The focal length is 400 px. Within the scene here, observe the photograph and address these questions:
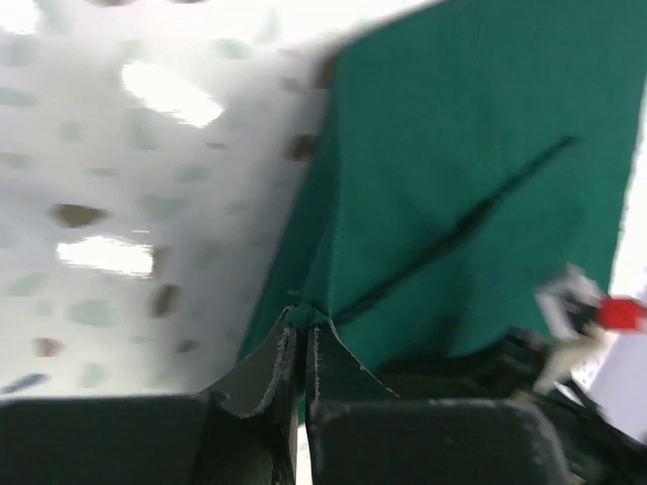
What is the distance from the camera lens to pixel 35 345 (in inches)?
6.91

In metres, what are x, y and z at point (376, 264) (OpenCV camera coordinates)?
(0.033, 0.013, 0.276)

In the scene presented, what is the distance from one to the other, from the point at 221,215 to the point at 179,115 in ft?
0.174

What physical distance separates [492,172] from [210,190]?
22.4cm

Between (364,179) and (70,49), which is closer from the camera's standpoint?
(70,49)

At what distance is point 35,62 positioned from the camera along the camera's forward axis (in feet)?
0.466

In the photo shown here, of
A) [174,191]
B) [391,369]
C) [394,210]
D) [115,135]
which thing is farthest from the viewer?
[391,369]

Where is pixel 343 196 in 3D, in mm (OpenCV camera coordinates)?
(8, -30, 240)

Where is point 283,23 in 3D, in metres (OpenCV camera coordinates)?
(-0.022, -0.107, 0.188)

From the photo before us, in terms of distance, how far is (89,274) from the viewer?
0.584ft

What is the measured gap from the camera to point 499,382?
10.42 inches

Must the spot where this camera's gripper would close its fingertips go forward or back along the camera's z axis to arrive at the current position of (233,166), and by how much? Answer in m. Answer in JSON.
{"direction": "forward", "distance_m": 0.051}

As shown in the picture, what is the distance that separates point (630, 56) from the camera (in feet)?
1.230

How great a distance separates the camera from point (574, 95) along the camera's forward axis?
13.60 inches

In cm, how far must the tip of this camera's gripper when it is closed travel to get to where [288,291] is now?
9.0

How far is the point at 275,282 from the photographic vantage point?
0.236m

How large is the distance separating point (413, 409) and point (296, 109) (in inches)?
7.71

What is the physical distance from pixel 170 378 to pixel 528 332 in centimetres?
24.1

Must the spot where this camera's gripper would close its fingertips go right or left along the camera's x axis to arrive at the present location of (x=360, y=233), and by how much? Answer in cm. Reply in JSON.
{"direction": "right", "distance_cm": 2.8}

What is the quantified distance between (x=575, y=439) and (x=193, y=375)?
0.241m

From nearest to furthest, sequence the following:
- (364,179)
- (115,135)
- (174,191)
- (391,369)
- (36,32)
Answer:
1. (36,32)
2. (115,135)
3. (174,191)
4. (364,179)
5. (391,369)

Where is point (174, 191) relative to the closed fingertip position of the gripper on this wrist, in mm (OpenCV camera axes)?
(-66, -50, 38)

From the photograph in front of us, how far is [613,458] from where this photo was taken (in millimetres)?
240

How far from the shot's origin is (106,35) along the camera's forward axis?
151 mm

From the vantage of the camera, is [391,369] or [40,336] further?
[391,369]

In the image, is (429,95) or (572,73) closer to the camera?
(429,95)

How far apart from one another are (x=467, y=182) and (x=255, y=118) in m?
0.175
